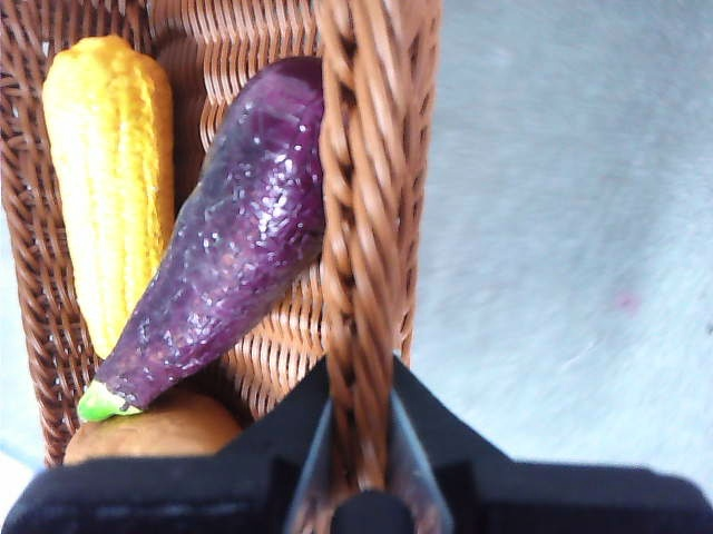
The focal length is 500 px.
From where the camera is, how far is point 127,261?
204mm

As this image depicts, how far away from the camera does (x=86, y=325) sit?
0.239m

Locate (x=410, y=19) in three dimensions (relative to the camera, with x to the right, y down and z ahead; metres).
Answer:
(0.008, -0.045, 0.093)

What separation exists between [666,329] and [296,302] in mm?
189

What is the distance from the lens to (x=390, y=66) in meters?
0.091

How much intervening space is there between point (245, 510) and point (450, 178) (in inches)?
9.83

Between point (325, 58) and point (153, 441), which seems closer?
point (325, 58)

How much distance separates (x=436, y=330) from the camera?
0.297 m

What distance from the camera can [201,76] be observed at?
202 millimetres

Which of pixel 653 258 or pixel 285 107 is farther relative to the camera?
pixel 653 258

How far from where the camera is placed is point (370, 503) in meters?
0.071

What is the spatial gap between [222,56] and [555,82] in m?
0.167

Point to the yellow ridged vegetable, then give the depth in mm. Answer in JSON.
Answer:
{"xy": [108, 178], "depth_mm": 194}

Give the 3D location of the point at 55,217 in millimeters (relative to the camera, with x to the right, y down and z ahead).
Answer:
(-140, -22, 227)

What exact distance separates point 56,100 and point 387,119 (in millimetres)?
154

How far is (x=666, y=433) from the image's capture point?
257mm

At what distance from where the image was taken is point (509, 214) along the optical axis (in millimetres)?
274

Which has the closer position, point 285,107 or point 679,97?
point 285,107
